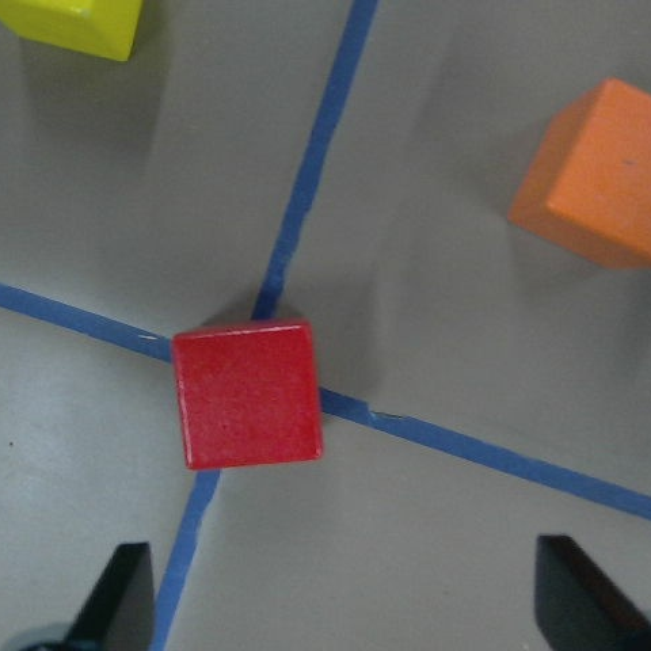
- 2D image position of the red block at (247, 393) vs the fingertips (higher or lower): higher
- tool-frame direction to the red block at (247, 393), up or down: up
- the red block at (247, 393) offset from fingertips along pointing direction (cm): 6.8
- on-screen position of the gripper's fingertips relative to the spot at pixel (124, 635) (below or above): above
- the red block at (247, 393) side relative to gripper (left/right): left
